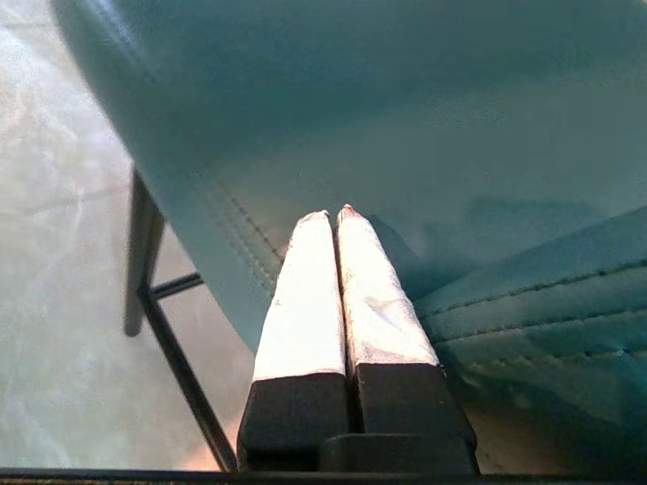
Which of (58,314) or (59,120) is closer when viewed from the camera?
(58,314)

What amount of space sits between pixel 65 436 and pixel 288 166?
633mm

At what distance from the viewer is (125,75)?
201mm

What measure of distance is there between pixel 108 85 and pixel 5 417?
621 millimetres

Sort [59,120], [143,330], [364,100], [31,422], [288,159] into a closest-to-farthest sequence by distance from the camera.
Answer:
[288,159] < [364,100] < [31,422] < [143,330] < [59,120]

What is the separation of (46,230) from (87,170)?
16.5 centimetres

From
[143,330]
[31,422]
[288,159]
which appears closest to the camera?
[288,159]

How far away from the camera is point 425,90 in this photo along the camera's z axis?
23.9cm

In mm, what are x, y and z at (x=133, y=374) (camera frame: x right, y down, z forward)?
(-306, 212, 678)

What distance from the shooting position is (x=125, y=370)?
26.65 inches

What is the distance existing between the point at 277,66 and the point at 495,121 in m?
0.118

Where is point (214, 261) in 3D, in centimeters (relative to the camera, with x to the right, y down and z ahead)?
(-4.3, 0.7, 17.0)

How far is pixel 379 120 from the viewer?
0.708 ft

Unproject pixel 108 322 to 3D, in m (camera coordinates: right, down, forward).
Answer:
(-0.365, 0.136, 0.712)

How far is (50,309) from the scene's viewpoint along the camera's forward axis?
2.284 ft

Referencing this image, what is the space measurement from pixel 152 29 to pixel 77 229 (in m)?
0.697

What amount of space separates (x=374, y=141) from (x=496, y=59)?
0.402 feet

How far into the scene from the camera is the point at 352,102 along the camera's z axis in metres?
0.219

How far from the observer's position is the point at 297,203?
172 millimetres

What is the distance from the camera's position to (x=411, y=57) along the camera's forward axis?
0.828 feet

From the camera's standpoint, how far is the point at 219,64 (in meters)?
0.213

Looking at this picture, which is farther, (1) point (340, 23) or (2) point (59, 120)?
(2) point (59, 120)

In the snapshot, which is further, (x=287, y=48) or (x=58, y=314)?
(x=58, y=314)
